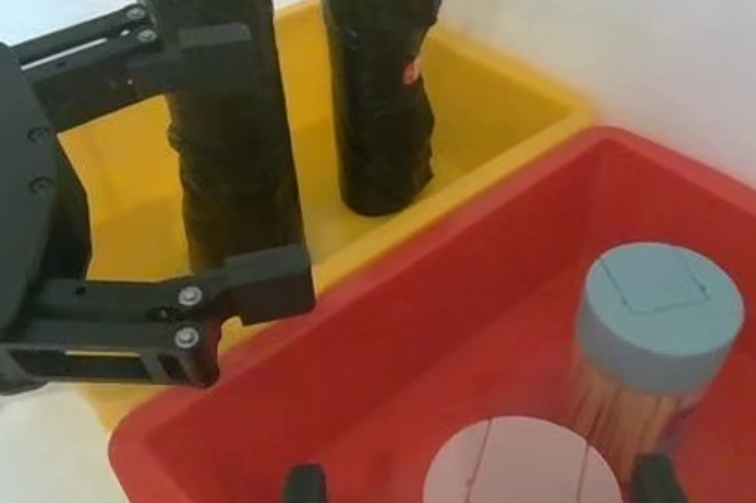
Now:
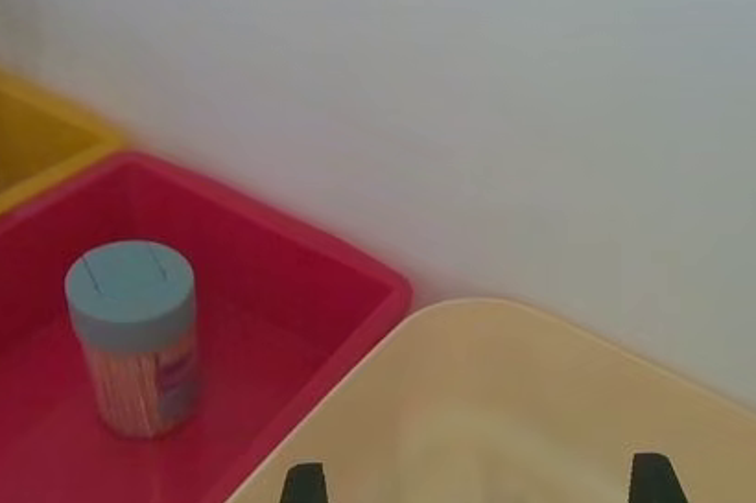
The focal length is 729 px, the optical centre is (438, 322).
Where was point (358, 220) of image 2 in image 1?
out of view
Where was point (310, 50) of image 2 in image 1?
out of view
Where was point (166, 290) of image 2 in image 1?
[706, 317]
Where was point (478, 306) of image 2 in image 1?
out of view
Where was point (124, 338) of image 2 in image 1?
[652, 372]
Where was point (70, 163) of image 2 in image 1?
[542, 136]
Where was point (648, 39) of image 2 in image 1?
out of view
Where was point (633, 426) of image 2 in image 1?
out of view
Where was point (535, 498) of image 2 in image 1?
out of view
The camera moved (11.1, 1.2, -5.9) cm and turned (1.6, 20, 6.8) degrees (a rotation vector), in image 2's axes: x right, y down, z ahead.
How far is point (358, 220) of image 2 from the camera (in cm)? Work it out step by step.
In image 1: out of view, so can't triangulate
Depth ~ 35.8 cm
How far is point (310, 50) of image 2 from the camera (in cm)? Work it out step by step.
In image 1: out of view, so can't triangulate
Depth ~ 31.1 cm
